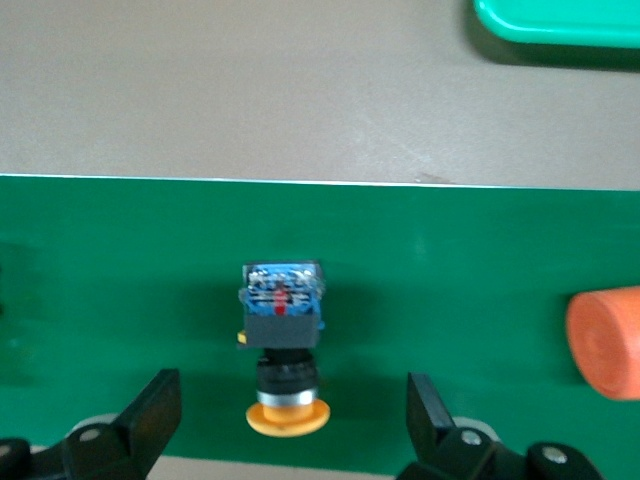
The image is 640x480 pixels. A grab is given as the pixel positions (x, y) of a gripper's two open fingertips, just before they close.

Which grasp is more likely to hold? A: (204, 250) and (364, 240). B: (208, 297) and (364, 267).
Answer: B

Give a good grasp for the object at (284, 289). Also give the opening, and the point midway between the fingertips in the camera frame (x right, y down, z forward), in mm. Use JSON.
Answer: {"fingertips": [[235, 339], [346, 332]], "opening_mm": 55, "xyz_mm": [-16, 46, 190]}

